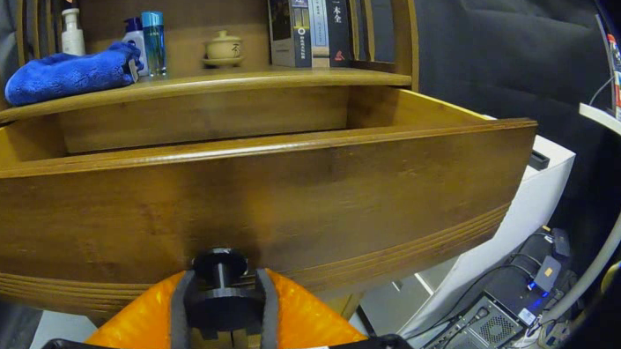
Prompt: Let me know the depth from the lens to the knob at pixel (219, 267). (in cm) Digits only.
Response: 13.5

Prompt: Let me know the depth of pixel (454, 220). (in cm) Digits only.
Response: 20.4

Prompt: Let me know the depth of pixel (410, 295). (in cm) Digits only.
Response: 61.7

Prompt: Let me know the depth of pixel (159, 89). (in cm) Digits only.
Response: 26.2

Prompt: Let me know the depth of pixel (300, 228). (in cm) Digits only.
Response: 15.1

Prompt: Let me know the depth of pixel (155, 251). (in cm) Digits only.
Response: 12.8

